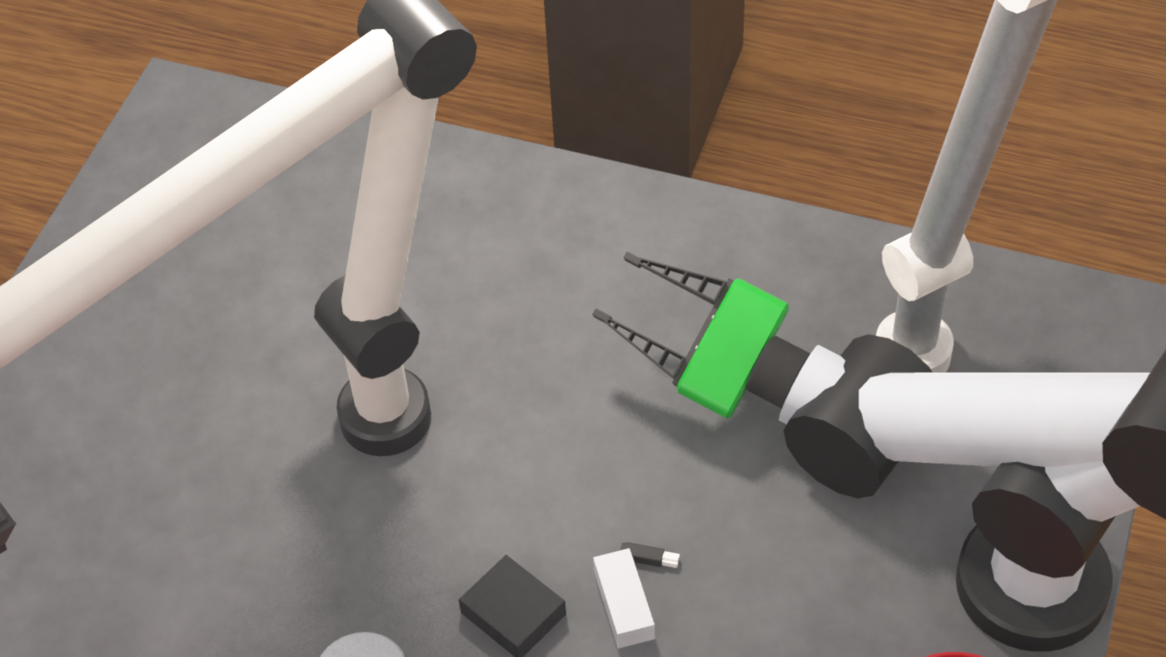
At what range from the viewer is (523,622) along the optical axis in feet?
6.075

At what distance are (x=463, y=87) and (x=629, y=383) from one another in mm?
1300

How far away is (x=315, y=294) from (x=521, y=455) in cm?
30.8

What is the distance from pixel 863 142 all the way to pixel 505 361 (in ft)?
4.053

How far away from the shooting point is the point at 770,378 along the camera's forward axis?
1.916 meters

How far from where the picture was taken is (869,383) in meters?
1.878

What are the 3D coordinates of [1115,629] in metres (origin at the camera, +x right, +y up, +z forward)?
(0.696, -0.392, 2.608)

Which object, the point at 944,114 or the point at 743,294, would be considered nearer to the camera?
the point at 743,294

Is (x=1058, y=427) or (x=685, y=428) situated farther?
(x=685, y=428)

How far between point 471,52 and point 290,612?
579 millimetres

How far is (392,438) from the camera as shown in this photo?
197.7 cm

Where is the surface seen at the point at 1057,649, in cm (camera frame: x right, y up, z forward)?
(43.7, -29.6, 184.0)

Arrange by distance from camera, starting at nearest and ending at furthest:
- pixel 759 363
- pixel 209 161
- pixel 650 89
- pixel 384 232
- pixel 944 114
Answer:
pixel 209 161, pixel 384 232, pixel 759 363, pixel 650 89, pixel 944 114

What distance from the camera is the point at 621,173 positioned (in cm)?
221.9

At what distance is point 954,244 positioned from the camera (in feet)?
6.115

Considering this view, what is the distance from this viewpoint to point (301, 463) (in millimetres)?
2001

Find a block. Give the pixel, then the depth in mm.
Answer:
[624,598], 1863 mm

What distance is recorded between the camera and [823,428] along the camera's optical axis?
1871 millimetres
